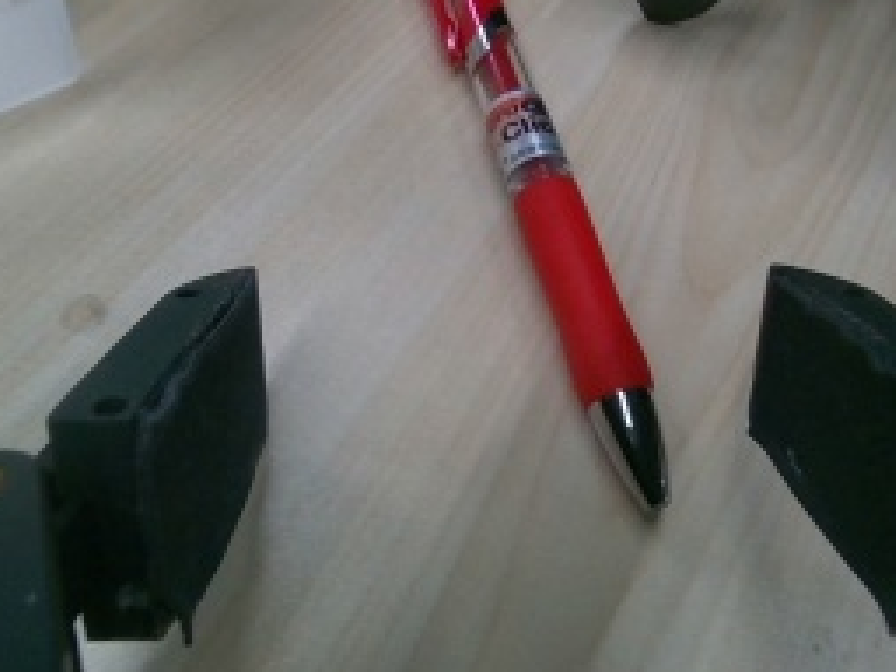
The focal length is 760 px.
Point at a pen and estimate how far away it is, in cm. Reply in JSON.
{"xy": [610, 376], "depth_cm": 11.2}
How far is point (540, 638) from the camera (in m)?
0.099
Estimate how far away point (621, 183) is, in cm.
14.3
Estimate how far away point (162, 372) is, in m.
0.068
